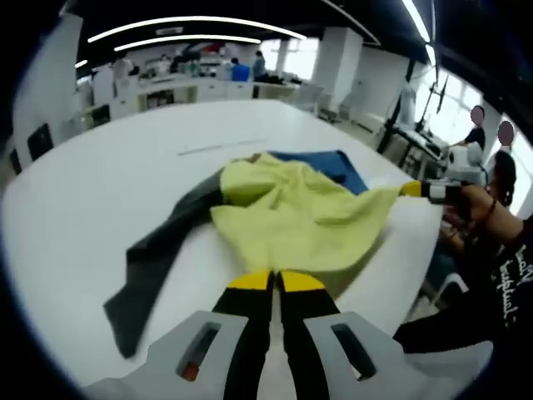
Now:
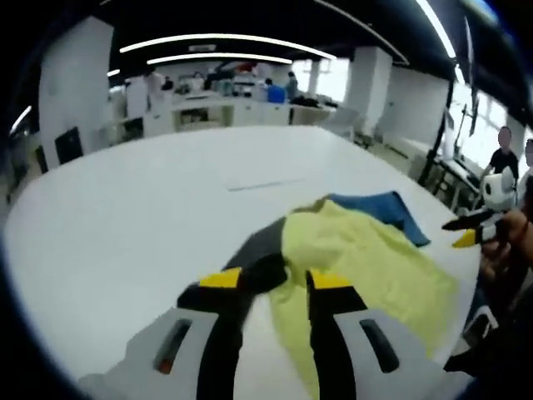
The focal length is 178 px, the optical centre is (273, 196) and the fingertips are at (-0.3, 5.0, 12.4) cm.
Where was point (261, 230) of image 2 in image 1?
[202, 181]
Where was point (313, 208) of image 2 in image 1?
[250, 159]
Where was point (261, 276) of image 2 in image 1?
[196, 210]
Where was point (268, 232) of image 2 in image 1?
[210, 180]
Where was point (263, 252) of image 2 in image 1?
[202, 194]
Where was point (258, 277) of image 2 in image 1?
[193, 211]
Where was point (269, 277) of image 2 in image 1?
[204, 212]
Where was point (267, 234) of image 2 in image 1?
[209, 182]
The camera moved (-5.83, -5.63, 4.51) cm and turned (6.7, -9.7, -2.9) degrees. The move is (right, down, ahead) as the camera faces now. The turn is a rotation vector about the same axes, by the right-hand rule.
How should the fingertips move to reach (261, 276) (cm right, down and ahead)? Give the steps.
In image 1: (196, 210)
Lens distortion: too large to triangulate
Depth by eye ~ 21.9 cm
Right of the camera ~ -1.6 cm
Down from the camera ~ 10.6 cm
From the fingertips = (right, down, depth) - fingertips = (-1.6, 10.6, 21.9) - (-0.3, 5.0, 12.4) = (-1.3, 5.6, 9.5) cm
Would the fingertips close on that exact spot? no
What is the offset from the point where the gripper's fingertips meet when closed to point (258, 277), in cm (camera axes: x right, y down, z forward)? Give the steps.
In image 1: (193, 211)
Lens distortion: too large to triangulate
Depth by eye ~ 21.7 cm
Right of the camera ~ -2.0 cm
Down from the camera ~ 10.6 cm
From the fingertips = (right, down, depth) - fingertips = (-2.0, 10.6, 21.7) - (-0.3, 5.0, 12.4) = (-1.7, 5.6, 9.3) cm
Would the fingertips close on that exact spot? no
